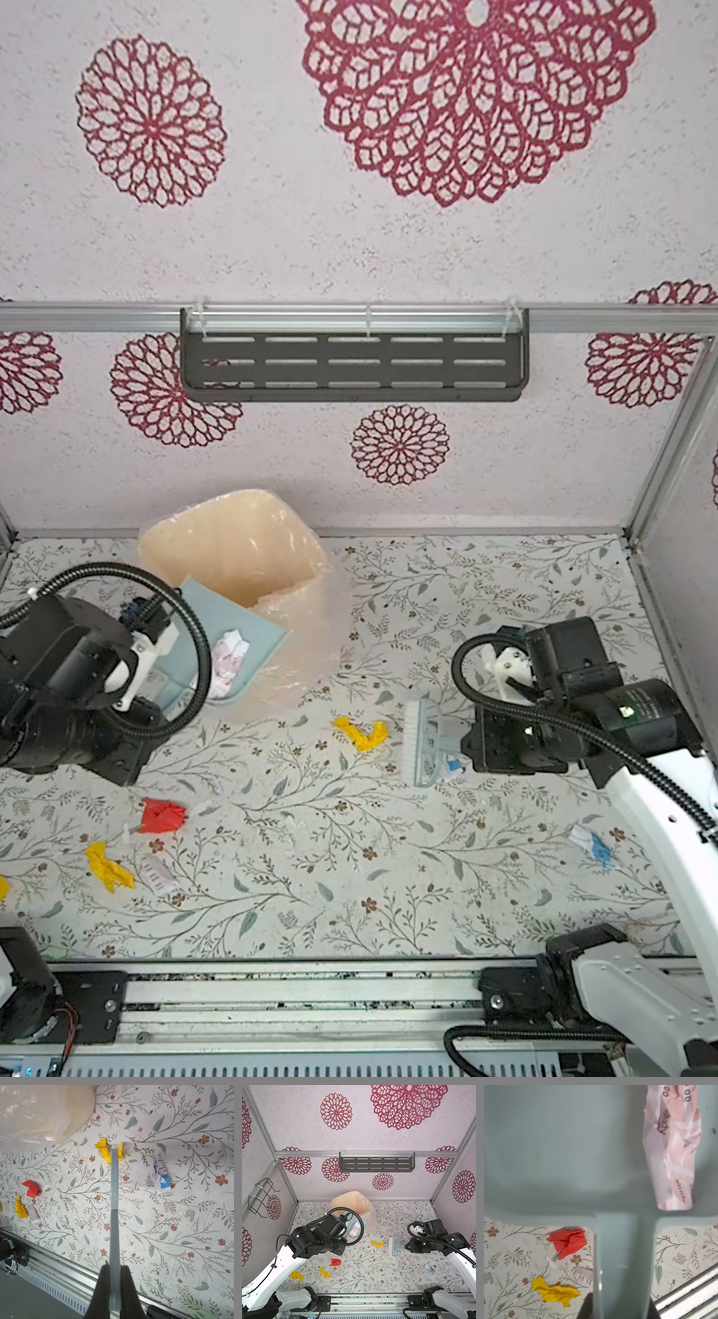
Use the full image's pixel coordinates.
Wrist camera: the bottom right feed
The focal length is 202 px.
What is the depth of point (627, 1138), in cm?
10.1
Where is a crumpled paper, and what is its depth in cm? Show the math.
Pixel: (674, 1128)
Endpoints: (643, 1110), (699, 1110)
Span in pixels = 699 - 643 = 56 px
Actual span: about 2.8 cm
Depth = focal length * actual span / span in pixels = 202 * 2.8 / 56 = 10.1 cm
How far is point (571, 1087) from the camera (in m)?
0.097
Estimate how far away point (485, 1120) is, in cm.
8.9
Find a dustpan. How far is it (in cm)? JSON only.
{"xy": [549, 1119], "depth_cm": 9.5}
